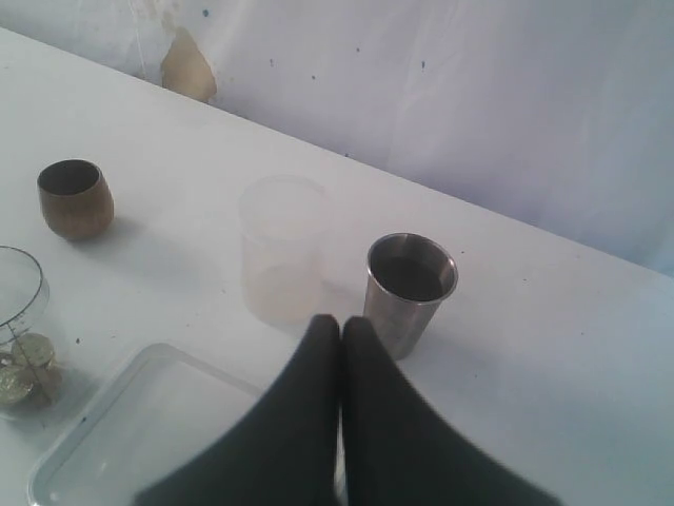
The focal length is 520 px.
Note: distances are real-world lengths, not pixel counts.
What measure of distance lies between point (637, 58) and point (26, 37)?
1.028 meters

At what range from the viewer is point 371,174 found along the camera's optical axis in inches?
31.91

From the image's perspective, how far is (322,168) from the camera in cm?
81.0

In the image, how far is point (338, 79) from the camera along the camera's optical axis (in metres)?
0.789

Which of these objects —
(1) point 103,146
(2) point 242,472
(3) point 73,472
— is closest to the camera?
(2) point 242,472

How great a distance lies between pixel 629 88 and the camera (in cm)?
63.8

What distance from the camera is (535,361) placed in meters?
0.590

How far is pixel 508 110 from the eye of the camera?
28.21 inches

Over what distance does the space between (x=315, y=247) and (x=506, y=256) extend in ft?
1.039

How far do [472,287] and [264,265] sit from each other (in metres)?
0.285

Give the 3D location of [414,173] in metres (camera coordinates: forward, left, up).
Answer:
(0.845, -0.127, 0.088)

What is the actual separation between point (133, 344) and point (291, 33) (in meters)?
0.488

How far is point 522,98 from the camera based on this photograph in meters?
0.698

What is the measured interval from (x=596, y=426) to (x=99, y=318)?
1.754 ft

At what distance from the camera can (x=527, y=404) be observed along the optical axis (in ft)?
1.799

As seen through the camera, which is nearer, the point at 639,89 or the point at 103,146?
the point at 639,89

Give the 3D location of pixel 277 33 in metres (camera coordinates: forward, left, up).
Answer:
(0.779, 0.088, 0.290)

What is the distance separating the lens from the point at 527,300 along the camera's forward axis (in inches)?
25.78

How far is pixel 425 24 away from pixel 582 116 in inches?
9.33

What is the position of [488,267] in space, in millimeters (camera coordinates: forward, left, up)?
(691, -202, -52)

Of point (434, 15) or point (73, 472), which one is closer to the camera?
point (73, 472)

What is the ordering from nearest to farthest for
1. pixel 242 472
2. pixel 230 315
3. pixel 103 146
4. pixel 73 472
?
pixel 242 472 → pixel 73 472 → pixel 230 315 → pixel 103 146
